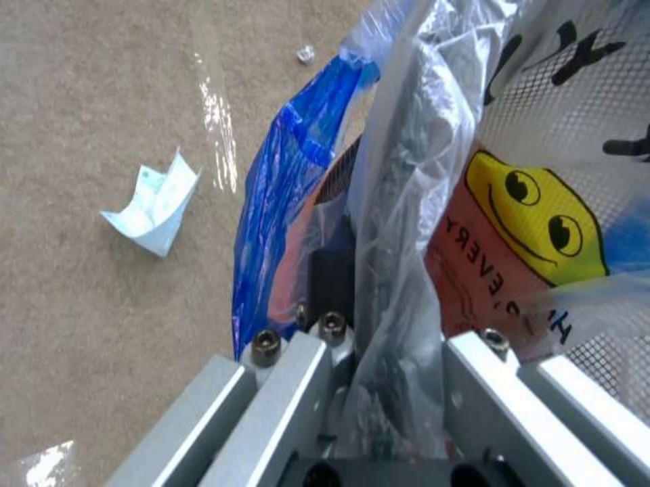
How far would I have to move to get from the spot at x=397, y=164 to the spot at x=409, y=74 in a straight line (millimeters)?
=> 18 mm.
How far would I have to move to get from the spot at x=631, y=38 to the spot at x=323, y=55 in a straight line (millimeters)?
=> 591 mm.
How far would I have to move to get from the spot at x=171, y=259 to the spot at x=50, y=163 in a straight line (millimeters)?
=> 165 mm.
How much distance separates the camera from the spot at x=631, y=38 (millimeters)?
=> 127 mm.
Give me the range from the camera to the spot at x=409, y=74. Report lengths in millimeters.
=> 89 mm.
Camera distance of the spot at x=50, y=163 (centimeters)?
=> 39.9 cm.
